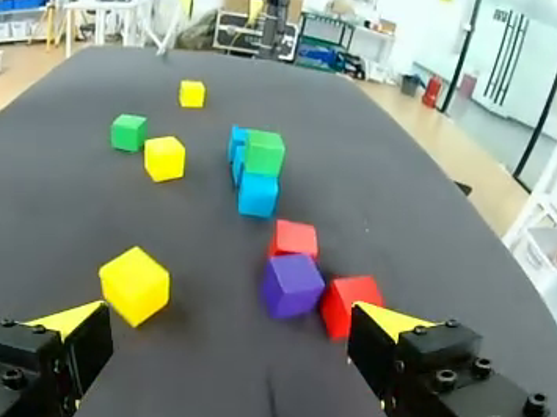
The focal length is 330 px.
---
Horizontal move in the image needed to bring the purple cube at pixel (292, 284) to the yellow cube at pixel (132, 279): left.
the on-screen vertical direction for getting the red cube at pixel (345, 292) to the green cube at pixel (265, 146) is up
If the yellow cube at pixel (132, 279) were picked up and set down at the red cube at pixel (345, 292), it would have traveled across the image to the right.
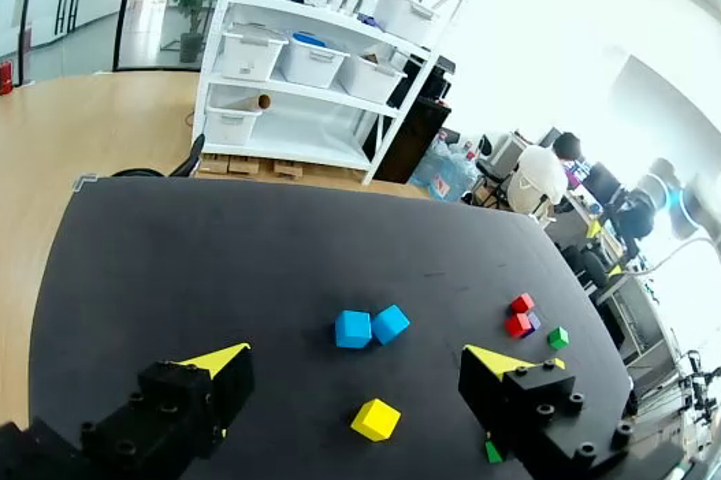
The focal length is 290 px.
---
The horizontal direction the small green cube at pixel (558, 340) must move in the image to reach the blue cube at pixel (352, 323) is left.
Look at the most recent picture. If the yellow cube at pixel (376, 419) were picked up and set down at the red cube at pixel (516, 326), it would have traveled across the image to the right.
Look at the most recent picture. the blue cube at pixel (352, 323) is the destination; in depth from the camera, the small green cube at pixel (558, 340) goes closer
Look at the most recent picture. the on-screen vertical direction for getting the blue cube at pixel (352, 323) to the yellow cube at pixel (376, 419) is down
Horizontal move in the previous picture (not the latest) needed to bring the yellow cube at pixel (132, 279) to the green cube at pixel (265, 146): right.
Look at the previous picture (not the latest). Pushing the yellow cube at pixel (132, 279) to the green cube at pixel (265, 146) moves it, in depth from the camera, farther
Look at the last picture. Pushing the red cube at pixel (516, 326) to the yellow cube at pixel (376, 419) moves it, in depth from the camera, closer
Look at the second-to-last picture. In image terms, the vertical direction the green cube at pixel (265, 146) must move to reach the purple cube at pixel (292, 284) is down.
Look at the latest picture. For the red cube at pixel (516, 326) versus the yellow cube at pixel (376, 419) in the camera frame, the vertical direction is up.
